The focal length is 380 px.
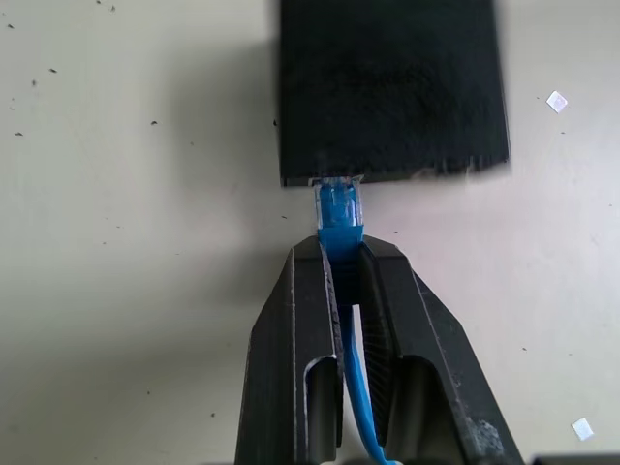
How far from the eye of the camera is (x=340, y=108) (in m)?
0.084

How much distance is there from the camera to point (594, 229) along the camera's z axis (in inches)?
4.56

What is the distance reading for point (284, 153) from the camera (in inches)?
3.34

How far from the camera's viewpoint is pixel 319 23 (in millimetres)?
84

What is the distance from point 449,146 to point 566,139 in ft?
0.194

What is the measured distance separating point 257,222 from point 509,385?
0.088 m

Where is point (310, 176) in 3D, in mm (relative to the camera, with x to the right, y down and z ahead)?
(1, -12, 85)

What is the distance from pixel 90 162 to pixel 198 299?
0.160ft

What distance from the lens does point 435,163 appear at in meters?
0.084

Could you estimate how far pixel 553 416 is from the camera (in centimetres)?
11.2

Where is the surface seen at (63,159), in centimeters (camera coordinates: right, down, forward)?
(-6.7, -2.0, 10.5)

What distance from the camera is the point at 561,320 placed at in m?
0.114

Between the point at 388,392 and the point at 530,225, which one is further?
the point at 530,225

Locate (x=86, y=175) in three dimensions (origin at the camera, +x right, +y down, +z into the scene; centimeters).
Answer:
(-6.1, -1.6, 10.6)

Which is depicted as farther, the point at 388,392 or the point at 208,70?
the point at 208,70

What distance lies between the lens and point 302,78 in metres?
0.085

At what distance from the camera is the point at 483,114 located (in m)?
0.085

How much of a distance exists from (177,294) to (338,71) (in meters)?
0.070

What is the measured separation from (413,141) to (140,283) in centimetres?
7.9

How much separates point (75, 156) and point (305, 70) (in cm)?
6.9
